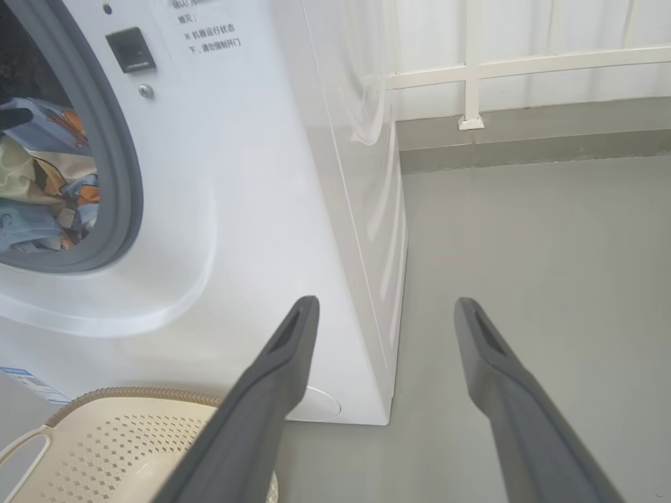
The camera sees pixel (x=14, y=337) at a depth of 46.3cm.
The camera sees pixel (x=26, y=258) at a depth of 37.6cm.
The camera sees pixel (x=169, y=200) at a depth of 28.9cm.
The camera sees pixel (x=588, y=423) at a depth of 38.7cm.
